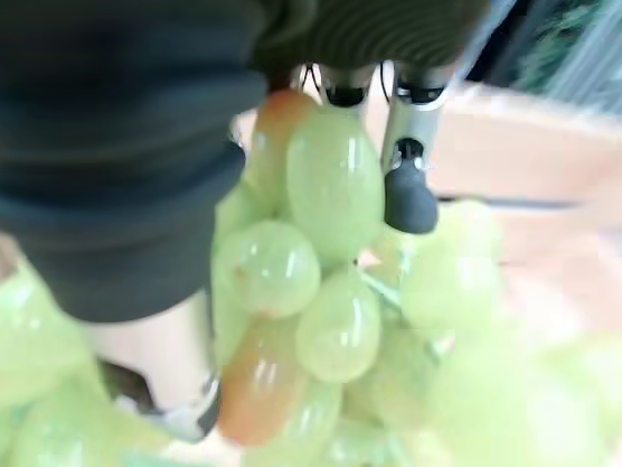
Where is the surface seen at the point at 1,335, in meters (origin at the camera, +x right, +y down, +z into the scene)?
(-0.068, 0.022, 0.073)

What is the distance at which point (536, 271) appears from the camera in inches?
13.77

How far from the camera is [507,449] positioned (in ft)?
0.290

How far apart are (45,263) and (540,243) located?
0.382m

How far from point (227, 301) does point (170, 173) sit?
2.13 inches

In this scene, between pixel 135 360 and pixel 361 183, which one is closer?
pixel 135 360

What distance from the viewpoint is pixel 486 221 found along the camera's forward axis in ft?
0.396

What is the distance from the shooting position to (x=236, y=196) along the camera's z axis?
0.104 meters

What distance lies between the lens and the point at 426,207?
11.6 cm

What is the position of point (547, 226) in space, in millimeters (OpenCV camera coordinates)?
(207, -5, 322)

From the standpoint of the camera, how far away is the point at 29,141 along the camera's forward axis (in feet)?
0.128

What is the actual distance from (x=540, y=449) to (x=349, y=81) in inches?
4.29

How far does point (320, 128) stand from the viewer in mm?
95

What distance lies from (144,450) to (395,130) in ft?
0.403

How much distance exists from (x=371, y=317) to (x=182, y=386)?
0.171 ft

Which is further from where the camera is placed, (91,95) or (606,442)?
(606,442)

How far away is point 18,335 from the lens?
7.3cm

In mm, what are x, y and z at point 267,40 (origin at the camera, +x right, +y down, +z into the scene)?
(-8, -35, 67)

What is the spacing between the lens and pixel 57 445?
76 mm

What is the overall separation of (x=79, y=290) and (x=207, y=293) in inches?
0.78

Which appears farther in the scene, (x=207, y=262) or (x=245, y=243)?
(x=245, y=243)
